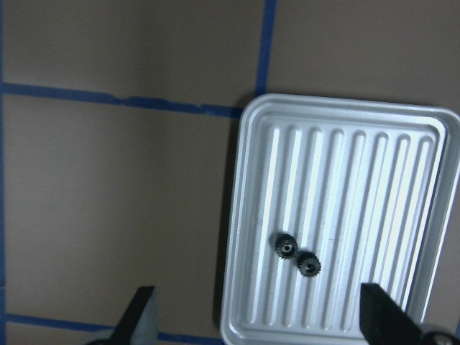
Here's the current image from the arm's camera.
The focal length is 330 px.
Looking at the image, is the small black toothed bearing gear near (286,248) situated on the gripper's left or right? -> right
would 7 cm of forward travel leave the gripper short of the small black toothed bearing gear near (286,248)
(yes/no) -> yes
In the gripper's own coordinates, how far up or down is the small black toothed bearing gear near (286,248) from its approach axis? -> down by 3.2 cm
